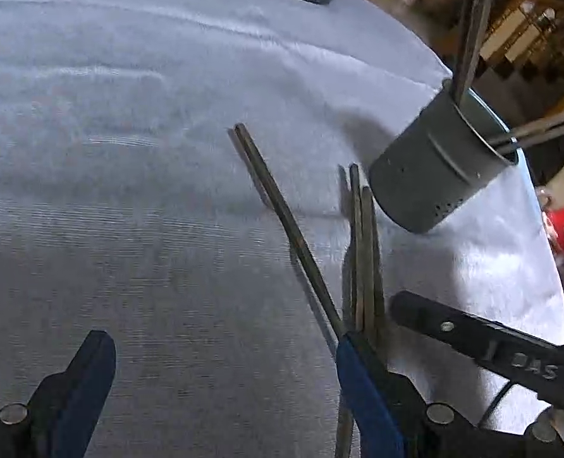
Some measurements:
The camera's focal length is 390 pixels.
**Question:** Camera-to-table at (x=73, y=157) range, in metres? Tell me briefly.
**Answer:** About 0.185m.

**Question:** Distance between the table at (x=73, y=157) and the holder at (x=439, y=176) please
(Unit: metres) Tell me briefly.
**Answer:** It's about 0.239m.

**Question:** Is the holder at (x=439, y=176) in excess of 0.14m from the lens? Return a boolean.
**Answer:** true

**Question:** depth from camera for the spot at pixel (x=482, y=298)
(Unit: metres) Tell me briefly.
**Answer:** Roughly 0.303m from the viewpoint.

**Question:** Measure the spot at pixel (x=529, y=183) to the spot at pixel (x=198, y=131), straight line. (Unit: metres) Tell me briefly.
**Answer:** About 0.530m, straight-line.

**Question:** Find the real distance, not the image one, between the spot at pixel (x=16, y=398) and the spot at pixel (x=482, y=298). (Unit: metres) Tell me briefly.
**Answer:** It comes to 0.335m.

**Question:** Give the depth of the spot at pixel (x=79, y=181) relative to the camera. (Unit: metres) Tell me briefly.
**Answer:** Approximately 0.180m.

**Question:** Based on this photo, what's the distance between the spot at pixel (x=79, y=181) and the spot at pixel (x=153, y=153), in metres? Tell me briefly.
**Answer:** Roughly 0.049m in a straight line.

